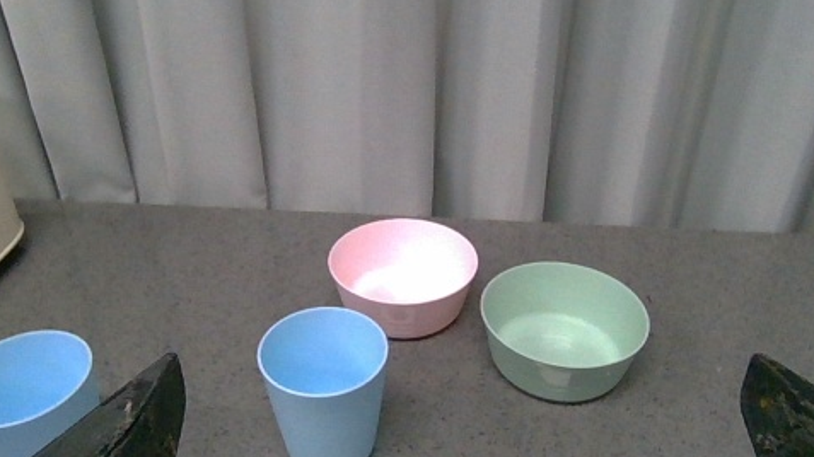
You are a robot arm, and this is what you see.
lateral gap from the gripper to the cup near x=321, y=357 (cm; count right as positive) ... -5.6
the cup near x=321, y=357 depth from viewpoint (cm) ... 44.8
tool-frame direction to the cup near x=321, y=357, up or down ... down
